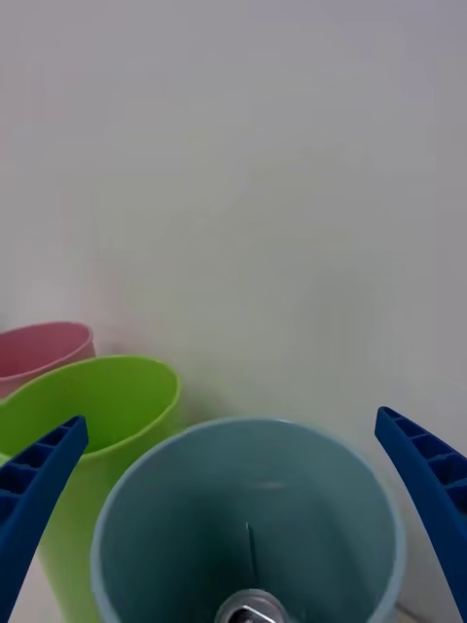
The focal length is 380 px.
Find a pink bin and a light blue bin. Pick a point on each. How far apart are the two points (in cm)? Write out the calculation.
Pink bin: pixel (40, 350), depth ≈ 53.8 cm
Light blue bin: pixel (248, 517), depth ≈ 29.8 cm
Offset across the image ≈ 30.2 cm
Depth offset = 53.8 − 29.8 = 24.0 cm
Distance = √(offset across the image² + depth offset²) = √(30.2² + 24.0²) = 38.6 cm
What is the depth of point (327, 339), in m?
0.311
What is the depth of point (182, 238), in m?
0.380
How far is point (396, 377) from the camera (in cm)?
28.3
